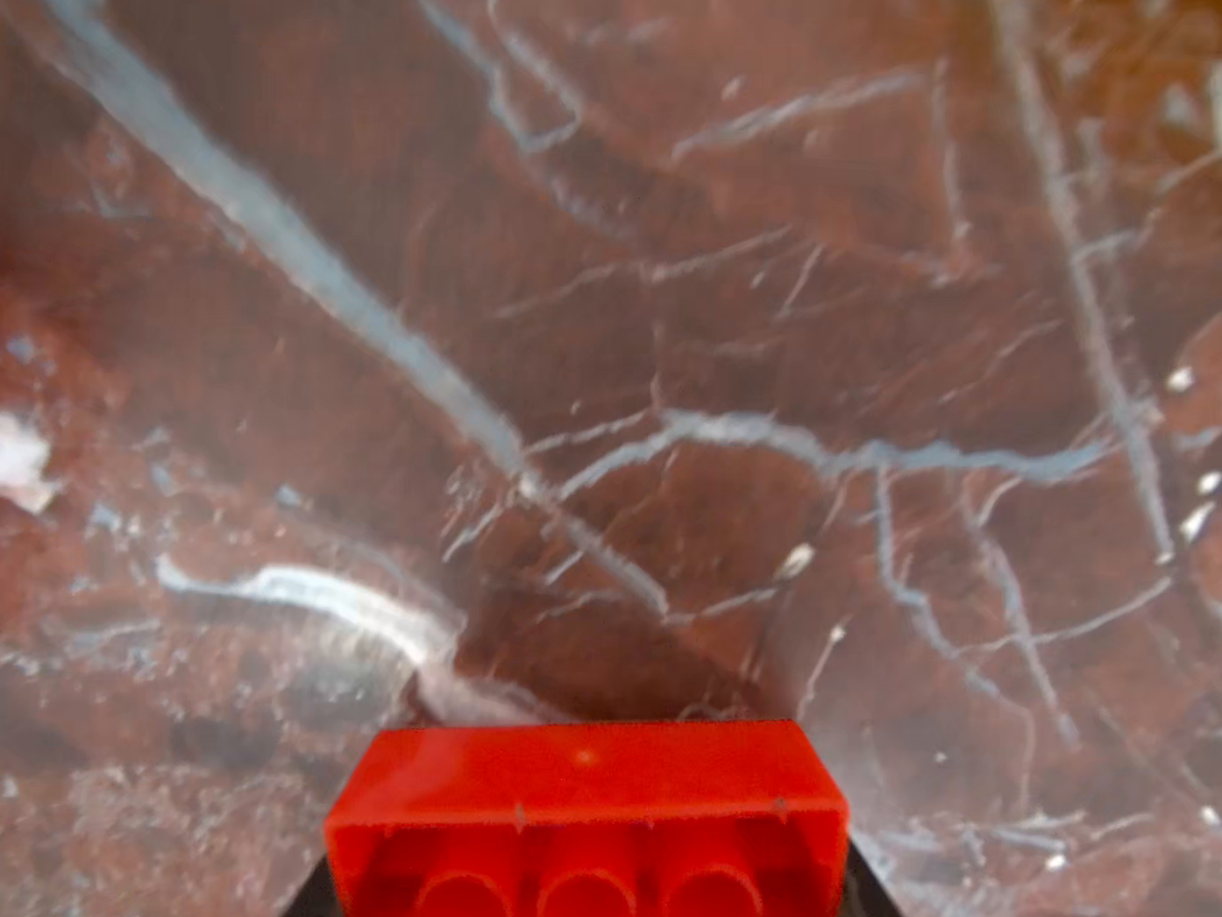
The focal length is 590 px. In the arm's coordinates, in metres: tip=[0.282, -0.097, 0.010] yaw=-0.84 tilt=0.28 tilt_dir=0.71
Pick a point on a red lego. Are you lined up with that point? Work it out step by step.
Red lego: pixel (515, 885)
Where the gripper would land: (586, 831)
Offset right in the picture ≈ -0.009 m
Offset up in the picture ≈ 0.011 m (as if seen from straight overhead; perspective puts the point's pixel below the landing spot)
Picture right, in the arm's axes = (cos(yaw), sin(yaw)) = (cos(-0.84), sin(-0.84)) = (0.667, -0.745)
Picture up, in the arm's axes = (-sin(yaw), cos(yaw)) = (0.745, 0.667)
Move = offset right × picture right + offset up × picture up = -0.009 × (0.667, -0.745) + 0.011 × (0.745, 0.667) = (0.002, 0.014) m
New position = tip + move = (0.282, -0.097) + (0.002, 0.014) = (0.284, -0.083) m
Length of the move = √(0.002² + 0.014²) = 0.014 m
Lined up (within 0.02 m)? 0.014 < 0.02, so yes
